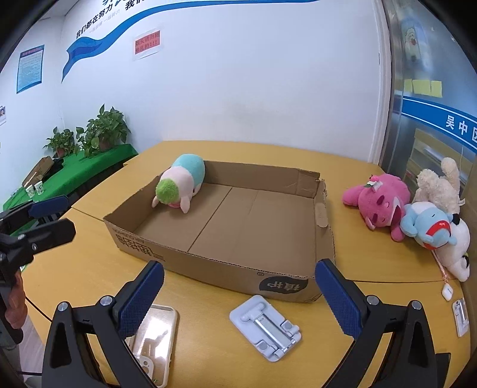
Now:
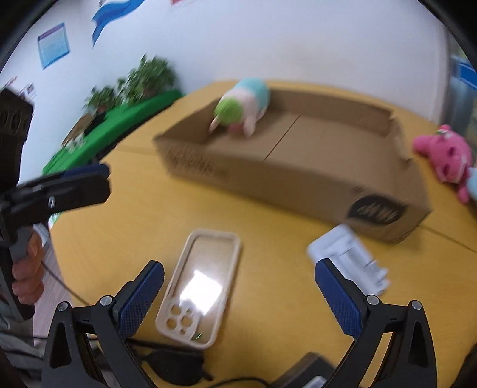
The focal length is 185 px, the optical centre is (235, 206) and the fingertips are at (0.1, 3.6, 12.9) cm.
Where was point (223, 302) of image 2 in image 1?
[169, 357]
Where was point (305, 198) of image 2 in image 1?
[222, 278]
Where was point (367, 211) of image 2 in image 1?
[275, 285]
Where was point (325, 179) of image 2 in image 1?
[234, 267]
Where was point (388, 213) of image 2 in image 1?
[292, 286]
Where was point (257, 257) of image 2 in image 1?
[190, 324]
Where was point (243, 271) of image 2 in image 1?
[181, 334]
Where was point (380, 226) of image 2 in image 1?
[290, 293]
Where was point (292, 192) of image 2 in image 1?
[211, 274]
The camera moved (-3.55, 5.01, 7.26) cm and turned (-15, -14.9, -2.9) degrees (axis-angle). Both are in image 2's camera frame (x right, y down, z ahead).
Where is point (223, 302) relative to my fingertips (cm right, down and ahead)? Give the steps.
Same point in image 1: (169, 357)
Lens distortion: too large to triangulate
Depth by eye ≈ 18.9 cm
Right of the camera ≈ -1.3 cm
Down from the camera ≈ 10.9 cm
From the fingertips = (right, down, depth) - fingertips = (-1.3, 10.9, 18.9) - (0.1, 3.6, 12.9) = (-1.4, 7.3, 6.0) cm
If I closed now, would that point be between the fingertips? no
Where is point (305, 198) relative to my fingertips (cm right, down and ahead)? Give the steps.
Same point in image 1: (222, 278)
Lens distortion: too large to triangulate
Depth by eye ≈ 22.1 cm
Right of the camera ≈ 8.8 cm
Down from the camera ≈ -1.1 cm
From the fingertips = (right, down, depth) - fingertips = (8.8, -1.1, 22.1) - (0.1, 3.6, 12.9) = (8.7, -4.7, 9.2) cm
If I closed now, would that point be between the fingertips? no
